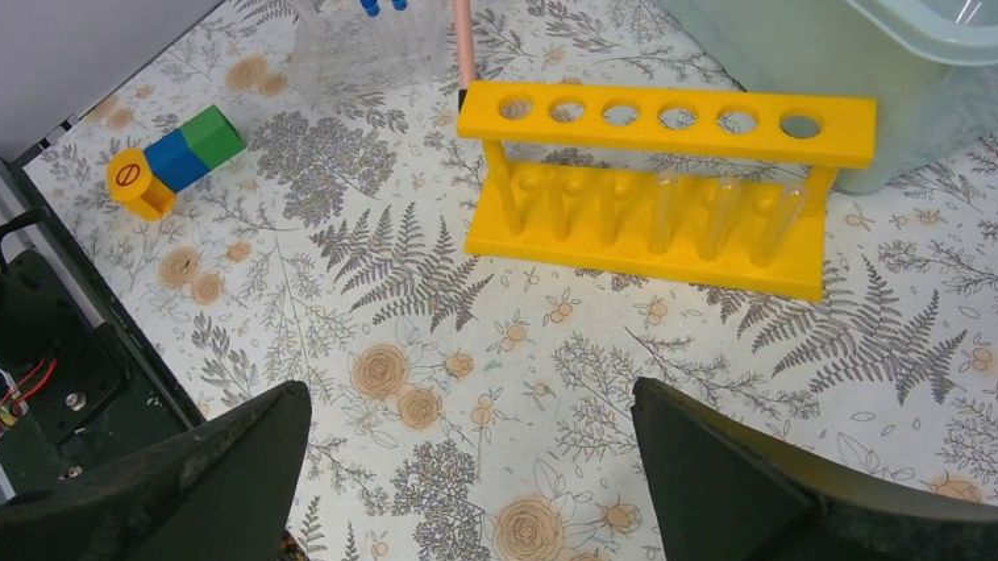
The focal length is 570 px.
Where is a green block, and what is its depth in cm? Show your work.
Location: (210, 132)
Opposite edges: (192, 150), (231, 124)
Apparent size = sqrt((231 - 192)**2 + (150 - 124)**2) = 47 px
Physical size ~ 4.0 cm
Distance = focal length * physical size / apparent size = 570 * 4.0 / 47 = 48.5 cm
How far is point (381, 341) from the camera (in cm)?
40.6
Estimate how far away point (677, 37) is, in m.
0.46
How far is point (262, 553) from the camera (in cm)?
11.6
